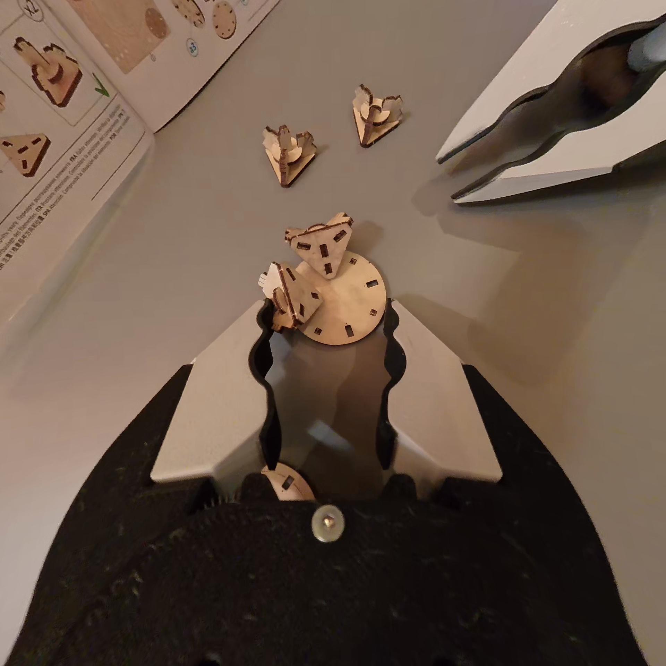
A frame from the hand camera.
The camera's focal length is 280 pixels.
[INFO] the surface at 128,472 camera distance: 6.2 cm
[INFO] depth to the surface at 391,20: 19.3 cm
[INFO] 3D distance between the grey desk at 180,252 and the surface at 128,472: 13.0 cm
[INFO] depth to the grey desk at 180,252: 15.8 cm
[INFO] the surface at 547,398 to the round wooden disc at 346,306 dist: 11.4 cm
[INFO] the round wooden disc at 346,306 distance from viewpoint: 14.7 cm
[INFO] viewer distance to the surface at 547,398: 14.4 cm
